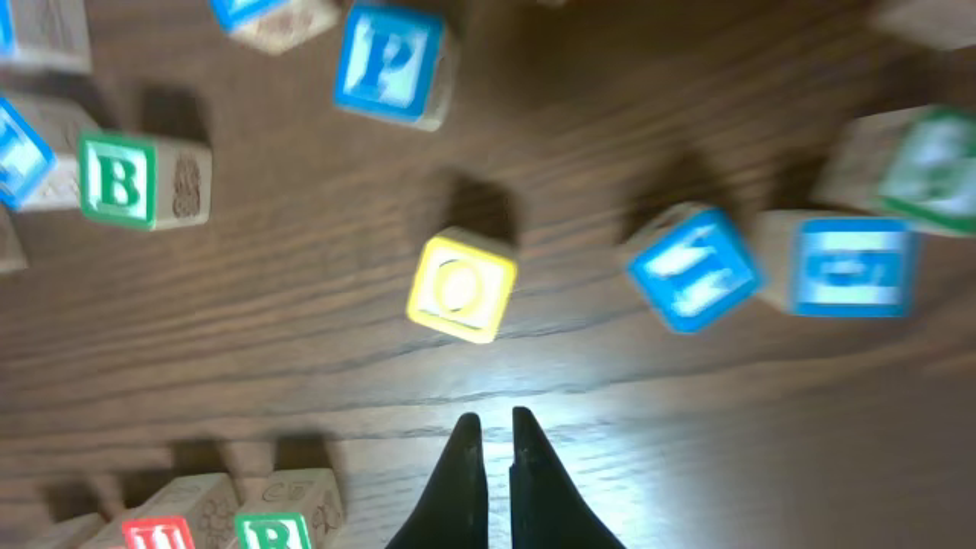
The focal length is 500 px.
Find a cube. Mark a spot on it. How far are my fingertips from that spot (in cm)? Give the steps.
Where the fingertips would meet: pixel (481, 453), depth: about 9.5 cm
Cube: pixel (468, 269), depth: about 16.3 cm
Ahead = object depth - fingertip depth = 16.3 - 9.5 = 6.8 cm
Right of the fingertips: about -0.4 cm
Down from the fingertips: about -3.6 cm
Total distance = sqrt(ahead^2 + right^2 + down^2) = sqrt(6.8^2 + (-0.4)^2 + (-3.6)^2) = 7.7 cm
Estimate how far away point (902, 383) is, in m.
0.181
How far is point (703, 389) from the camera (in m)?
0.191
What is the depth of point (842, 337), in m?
0.181
